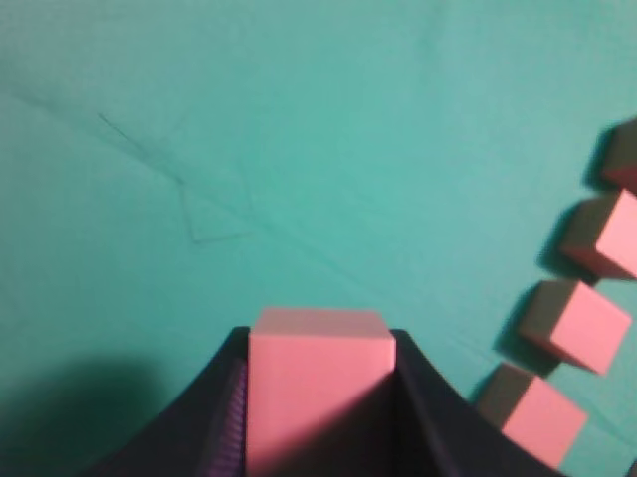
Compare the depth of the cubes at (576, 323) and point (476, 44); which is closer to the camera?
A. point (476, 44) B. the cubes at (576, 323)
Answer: B
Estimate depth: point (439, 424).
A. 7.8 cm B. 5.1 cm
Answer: A
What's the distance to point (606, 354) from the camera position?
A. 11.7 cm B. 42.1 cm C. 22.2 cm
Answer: C
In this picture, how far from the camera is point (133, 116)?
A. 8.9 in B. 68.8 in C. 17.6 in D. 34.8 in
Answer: A
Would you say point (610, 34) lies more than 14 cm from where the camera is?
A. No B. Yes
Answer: B
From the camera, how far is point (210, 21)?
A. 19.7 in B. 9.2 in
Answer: B
